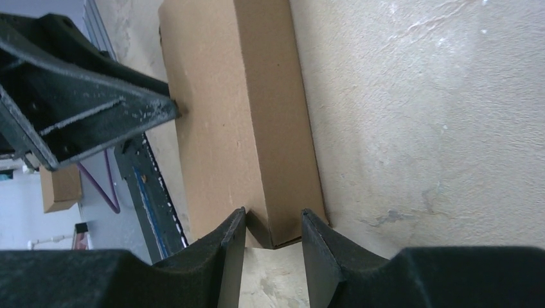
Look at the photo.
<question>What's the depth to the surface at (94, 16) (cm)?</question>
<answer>56.5 centimetres.</answer>
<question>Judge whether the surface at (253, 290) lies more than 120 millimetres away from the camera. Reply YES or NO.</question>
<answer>YES.</answer>
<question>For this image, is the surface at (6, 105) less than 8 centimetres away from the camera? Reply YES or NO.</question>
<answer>NO.</answer>
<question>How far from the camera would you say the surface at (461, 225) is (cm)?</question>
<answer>12.4 centimetres.</answer>
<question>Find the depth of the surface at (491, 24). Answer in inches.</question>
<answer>4.4 inches.</answer>
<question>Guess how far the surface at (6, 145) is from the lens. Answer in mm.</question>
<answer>195 millimetres.</answer>
